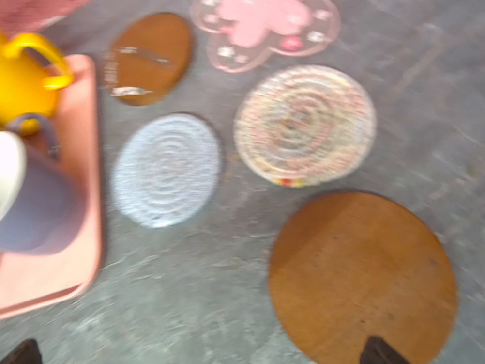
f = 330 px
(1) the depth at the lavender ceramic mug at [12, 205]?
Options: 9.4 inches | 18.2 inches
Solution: 9.4 inches
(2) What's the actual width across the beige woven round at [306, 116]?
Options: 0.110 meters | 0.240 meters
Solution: 0.110 meters
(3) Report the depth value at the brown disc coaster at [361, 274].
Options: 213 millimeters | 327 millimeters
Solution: 213 millimeters
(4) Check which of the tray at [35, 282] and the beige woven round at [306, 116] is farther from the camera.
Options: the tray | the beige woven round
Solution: the tray
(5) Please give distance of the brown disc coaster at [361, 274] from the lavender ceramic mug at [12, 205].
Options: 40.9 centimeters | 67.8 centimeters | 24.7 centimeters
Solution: 24.7 centimeters
